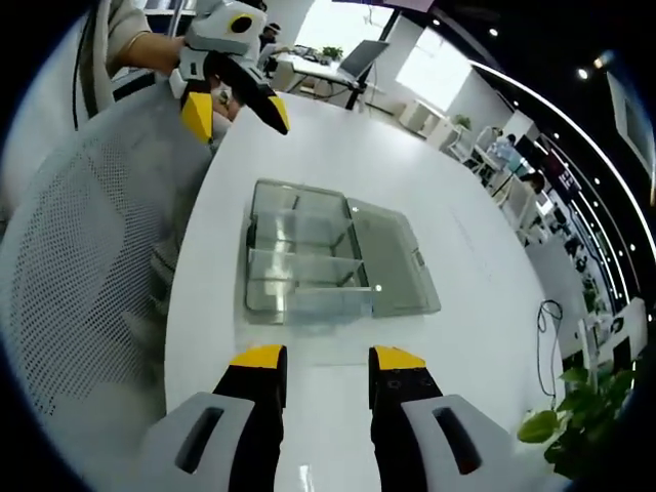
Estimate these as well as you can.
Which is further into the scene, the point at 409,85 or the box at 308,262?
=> the point at 409,85
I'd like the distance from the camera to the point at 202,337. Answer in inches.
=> 6.4 inches
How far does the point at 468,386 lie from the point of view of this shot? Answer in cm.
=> 22.3 centimeters
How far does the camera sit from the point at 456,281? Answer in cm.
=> 34.3 centimeters
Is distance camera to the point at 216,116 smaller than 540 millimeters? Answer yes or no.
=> no
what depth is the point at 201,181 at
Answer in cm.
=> 28.7 centimeters
